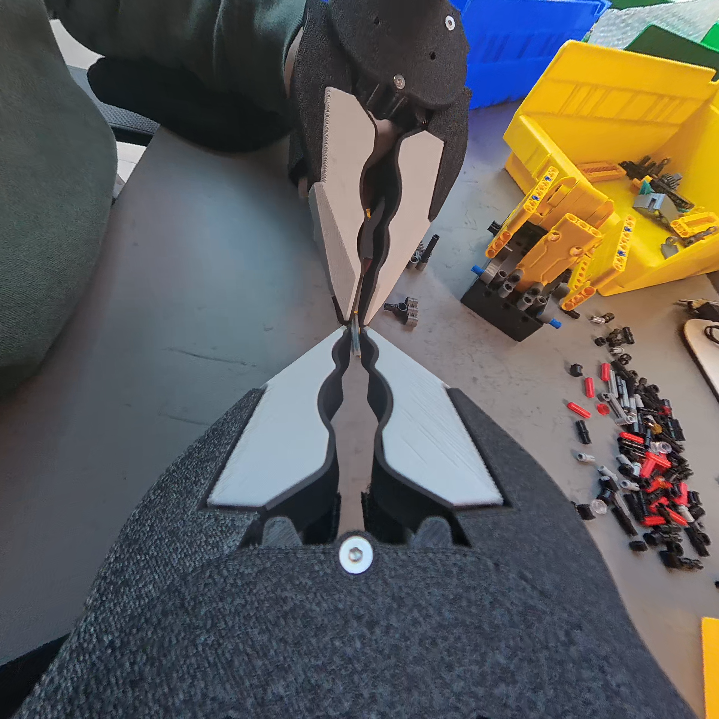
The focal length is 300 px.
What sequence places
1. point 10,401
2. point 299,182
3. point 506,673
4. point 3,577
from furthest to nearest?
point 299,182 > point 10,401 > point 3,577 > point 506,673

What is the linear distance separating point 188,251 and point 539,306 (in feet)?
0.80

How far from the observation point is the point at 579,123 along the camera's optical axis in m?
0.33

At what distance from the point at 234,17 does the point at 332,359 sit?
0.876ft

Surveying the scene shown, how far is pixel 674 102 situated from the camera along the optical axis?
1.166 feet

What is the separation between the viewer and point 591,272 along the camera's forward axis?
0.20 metres

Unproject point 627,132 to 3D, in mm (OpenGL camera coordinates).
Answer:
(328, 277, -368)

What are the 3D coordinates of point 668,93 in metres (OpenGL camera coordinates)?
(0.348, 0.300, -0.340)

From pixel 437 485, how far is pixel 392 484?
0.033 ft

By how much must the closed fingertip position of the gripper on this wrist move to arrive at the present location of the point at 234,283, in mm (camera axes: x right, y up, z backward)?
(-83, 36, -47)

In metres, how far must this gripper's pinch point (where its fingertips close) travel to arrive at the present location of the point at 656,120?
0.50

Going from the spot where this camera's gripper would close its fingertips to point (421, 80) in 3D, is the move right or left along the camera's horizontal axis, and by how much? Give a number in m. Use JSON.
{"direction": "right", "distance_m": 0.030}

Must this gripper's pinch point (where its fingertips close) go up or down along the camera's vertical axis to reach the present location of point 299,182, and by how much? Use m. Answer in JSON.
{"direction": "up", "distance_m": 0.100}

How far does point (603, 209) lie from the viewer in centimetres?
22.2

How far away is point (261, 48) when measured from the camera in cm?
21.7

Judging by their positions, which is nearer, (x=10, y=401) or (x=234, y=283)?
(x=10, y=401)

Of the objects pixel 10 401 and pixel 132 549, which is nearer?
pixel 132 549

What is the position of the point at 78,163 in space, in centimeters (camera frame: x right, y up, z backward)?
(-16.1, 11.2, -17.3)

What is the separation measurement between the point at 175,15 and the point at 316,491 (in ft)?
1.10

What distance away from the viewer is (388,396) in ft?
0.31

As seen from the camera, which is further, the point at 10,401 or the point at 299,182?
the point at 299,182

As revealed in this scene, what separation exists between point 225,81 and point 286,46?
0.07 m

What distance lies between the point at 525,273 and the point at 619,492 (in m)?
0.16

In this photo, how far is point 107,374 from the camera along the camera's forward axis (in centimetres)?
15.8

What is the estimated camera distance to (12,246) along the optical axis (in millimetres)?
133

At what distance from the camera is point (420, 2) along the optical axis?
139 mm

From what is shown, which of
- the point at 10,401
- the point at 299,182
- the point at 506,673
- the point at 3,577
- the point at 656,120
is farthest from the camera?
the point at 656,120
